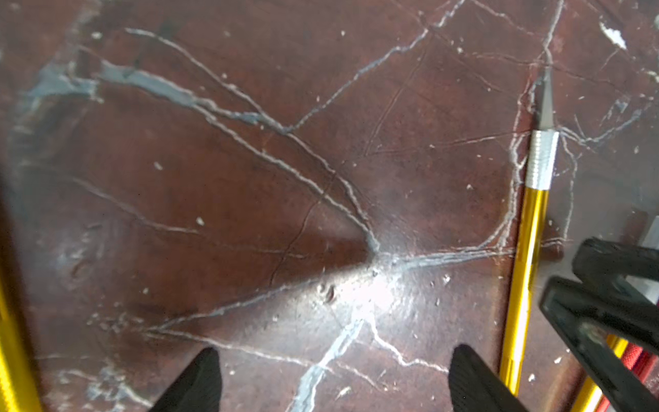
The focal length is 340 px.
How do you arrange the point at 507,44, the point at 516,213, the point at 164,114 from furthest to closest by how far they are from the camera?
the point at 516,213 > the point at 507,44 > the point at 164,114

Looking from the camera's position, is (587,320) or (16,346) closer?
(16,346)

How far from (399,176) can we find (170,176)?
0.226ft

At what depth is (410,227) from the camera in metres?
0.120

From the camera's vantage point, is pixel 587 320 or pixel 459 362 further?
pixel 587 320

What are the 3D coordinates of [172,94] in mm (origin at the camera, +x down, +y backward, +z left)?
(-27, -87, 41)

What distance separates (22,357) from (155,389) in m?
0.035

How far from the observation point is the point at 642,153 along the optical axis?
142 mm

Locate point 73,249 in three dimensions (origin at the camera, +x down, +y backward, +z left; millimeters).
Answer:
(10, -92, 67)

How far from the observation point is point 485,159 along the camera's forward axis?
0.121 meters

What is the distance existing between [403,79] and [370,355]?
92 mm

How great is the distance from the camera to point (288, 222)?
0.107 meters

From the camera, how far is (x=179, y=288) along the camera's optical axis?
0.339ft

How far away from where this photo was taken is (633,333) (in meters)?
0.104

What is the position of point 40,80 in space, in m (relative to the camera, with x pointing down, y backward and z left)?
(-0.028, -0.079, 0.068)

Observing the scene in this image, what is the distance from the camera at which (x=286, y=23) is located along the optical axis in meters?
0.089

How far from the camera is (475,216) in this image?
12.6cm

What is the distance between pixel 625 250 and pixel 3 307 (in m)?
0.193

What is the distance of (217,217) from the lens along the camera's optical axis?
10.0cm

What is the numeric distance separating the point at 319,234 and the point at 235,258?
0.026 m

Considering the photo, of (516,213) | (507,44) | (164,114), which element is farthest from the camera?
(516,213)

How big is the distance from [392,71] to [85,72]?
3.21 inches

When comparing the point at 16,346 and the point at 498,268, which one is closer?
the point at 16,346
